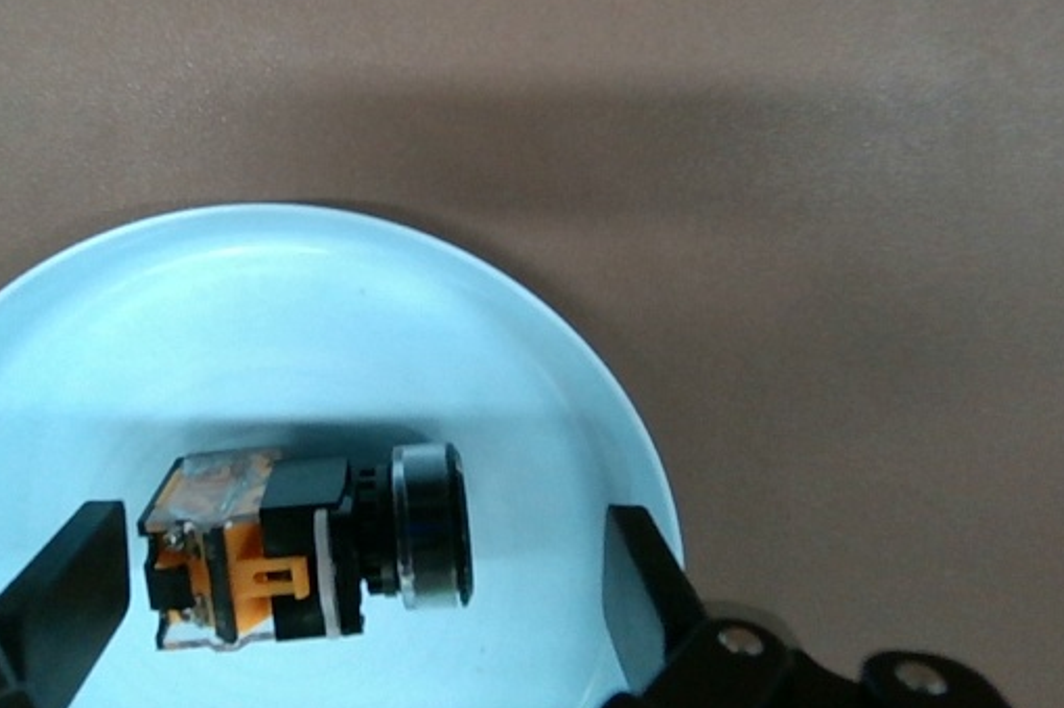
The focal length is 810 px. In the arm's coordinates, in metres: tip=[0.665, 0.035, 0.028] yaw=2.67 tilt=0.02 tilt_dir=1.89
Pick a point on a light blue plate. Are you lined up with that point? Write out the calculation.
Light blue plate: at (226, 326)
Spot straight below the gripper: (365, 546)
Error right in the picture ≈ -0.032 m
Error up in the picture ≈ 0.041 m
Picture right, in the arm's axes = (cos(yaw), sin(yaw)) = (cos(2.67), sin(2.67)) = (-0.891, 0.454)
Picture up, in the arm's axes = (-sin(yaw), cos(yaw)) = (-0.454, -0.891)
Move = error right · picture right + error up · picture up = -0.032 · (-0.891, 0.454) + 0.041 · (-0.454, -0.891) = (0.010, -0.051) m
New position = tip + move = (0.665, 0.035) + (0.010, -0.051) = (0.675, -0.016) m
Length of the move = √(0.010² + (-0.051)²) = 0.052 m
Lined up (within 0.02 m)? 0.052 ≥ 0.02, so no
